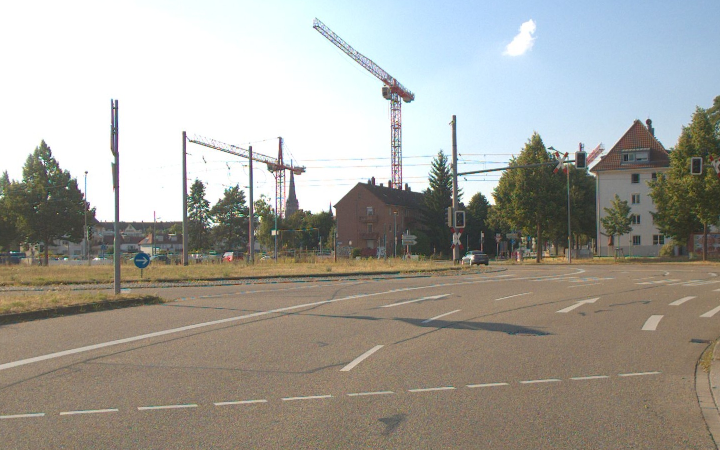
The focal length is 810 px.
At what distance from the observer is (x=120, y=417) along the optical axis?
23.8 ft

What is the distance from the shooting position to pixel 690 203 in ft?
208

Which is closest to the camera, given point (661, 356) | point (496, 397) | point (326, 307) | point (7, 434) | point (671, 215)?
point (7, 434)

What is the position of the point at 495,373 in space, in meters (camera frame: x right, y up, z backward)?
(1.65, -1.73, -9.75)

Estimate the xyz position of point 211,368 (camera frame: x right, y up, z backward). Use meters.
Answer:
(-1.86, -1.71, -10.12)

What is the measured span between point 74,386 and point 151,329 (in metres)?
6.19

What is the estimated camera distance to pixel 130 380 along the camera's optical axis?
9.19 metres

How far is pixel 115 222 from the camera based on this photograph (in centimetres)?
2153

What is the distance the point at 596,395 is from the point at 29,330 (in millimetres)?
10684

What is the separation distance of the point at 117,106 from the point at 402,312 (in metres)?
9.45

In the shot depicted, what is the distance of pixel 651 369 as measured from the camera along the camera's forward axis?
10.00 m

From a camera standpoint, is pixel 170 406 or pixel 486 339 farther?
pixel 486 339

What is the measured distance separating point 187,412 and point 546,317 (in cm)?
1084

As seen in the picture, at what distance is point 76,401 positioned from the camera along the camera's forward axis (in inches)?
317

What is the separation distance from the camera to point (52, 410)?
24.6ft

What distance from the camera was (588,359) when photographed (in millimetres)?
10870

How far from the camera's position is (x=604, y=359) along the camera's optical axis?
10812 millimetres

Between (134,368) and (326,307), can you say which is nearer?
(134,368)

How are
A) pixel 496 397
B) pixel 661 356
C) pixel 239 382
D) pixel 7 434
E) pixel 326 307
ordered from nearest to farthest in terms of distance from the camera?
1. pixel 7 434
2. pixel 496 397
3. pixel 239 382
4. pixel 661 356
5. pixel 326 307

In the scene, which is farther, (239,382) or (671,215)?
(671,215)

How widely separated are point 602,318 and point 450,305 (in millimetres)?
4611

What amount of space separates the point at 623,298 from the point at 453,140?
28013mm

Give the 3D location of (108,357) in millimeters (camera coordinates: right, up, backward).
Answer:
(-3436, -1732, -11062)
